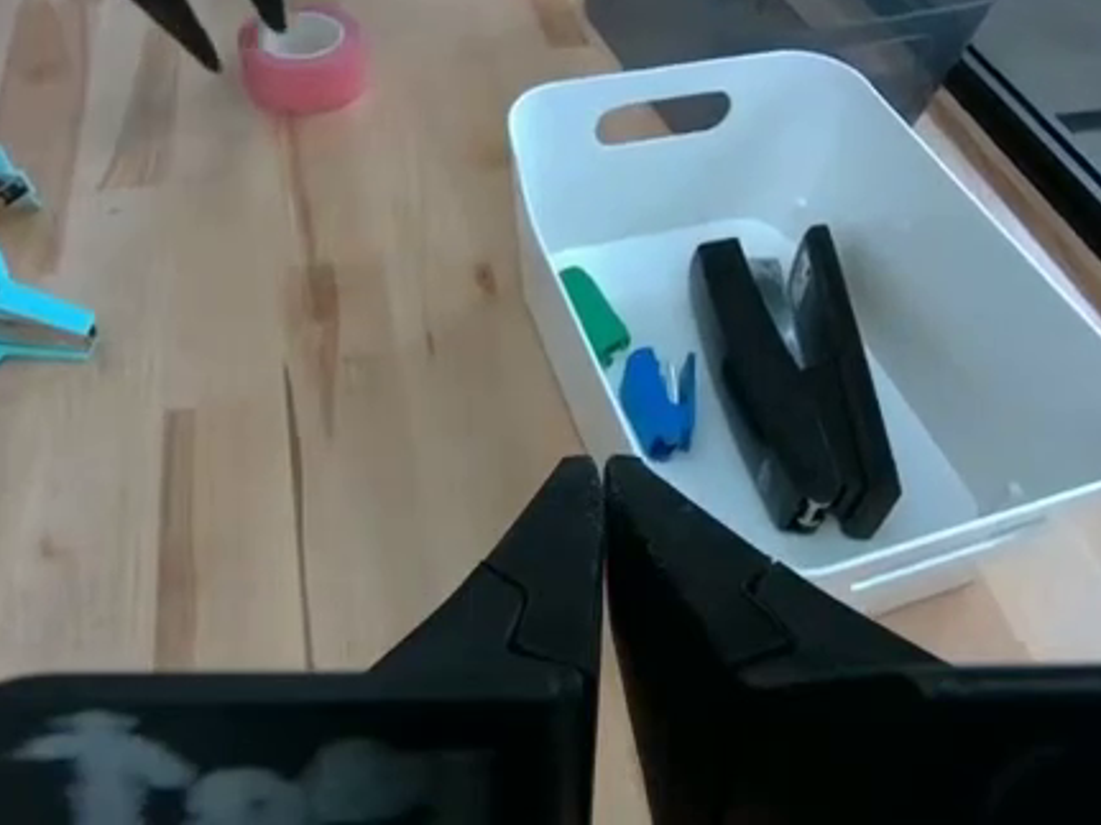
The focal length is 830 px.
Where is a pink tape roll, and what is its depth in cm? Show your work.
Location: (302, 62)
Edge pixels: (243, 74), (363, 50)
Apparent size = √((363 - 243)² + (74 - 50)²) = 122 px
Real size ≈ 6.0 cm
Distance = focal length × real size / apparent size = 830 × 6.0 / 122 = 40.8 cm
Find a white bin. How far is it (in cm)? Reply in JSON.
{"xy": [1023, 412], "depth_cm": 26.5}
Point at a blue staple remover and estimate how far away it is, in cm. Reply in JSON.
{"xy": [1, 317], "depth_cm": 29.2}
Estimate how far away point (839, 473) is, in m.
0.266
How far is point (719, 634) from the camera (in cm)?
6.4
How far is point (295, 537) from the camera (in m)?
0.274
